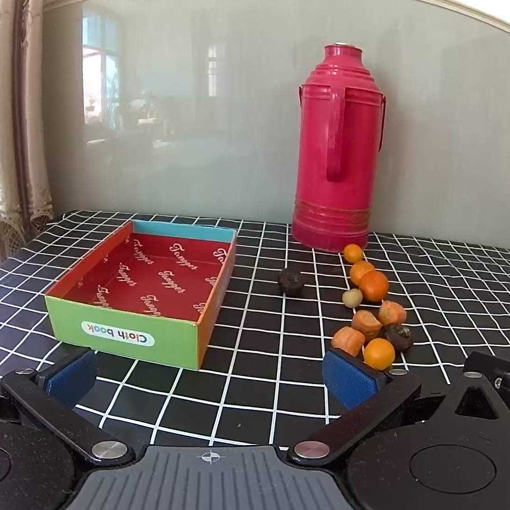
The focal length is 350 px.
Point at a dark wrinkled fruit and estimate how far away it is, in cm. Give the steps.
Location: (292, 284)
Edge pixels: (277, 277), (303, 287)
Size in the image = √((303 − 277)² + (287 − 277)²) = 28 px
Real size ≈ 3.7 cm
Depth = focal length × real size / size in the image = 350 × 3.7 / 28 = 46.2 cm
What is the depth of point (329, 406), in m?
0.272
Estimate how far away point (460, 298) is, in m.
0.419
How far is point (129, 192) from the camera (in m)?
0.752
